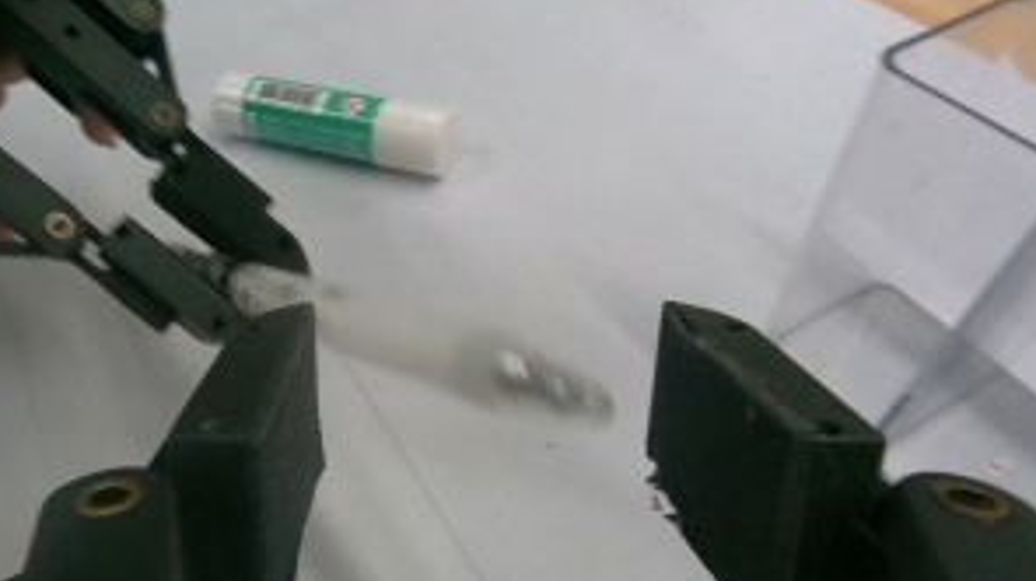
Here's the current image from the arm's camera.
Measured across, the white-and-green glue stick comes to 25 mm.
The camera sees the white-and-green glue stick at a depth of 283 mm.
